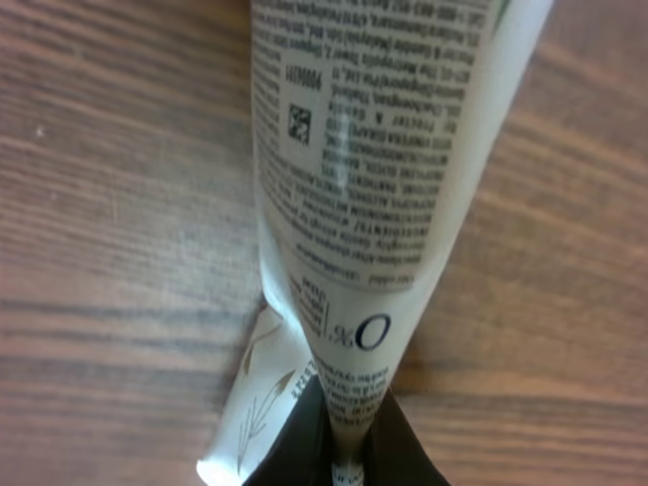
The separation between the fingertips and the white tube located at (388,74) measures 7 cm.
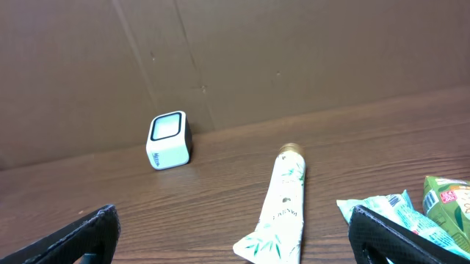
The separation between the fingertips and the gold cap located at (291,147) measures 33 cm.
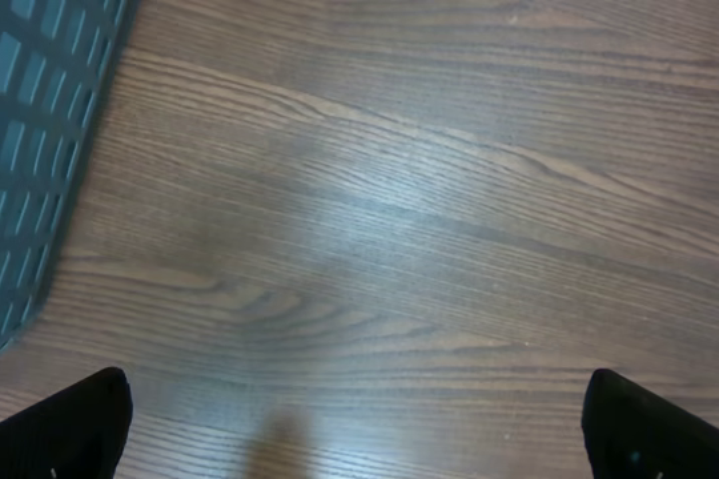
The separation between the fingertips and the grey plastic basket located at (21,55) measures 22 cm.
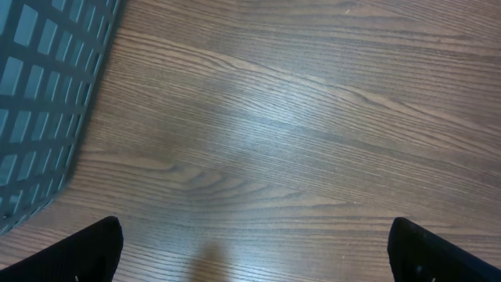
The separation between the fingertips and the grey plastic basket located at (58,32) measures 22 cm.
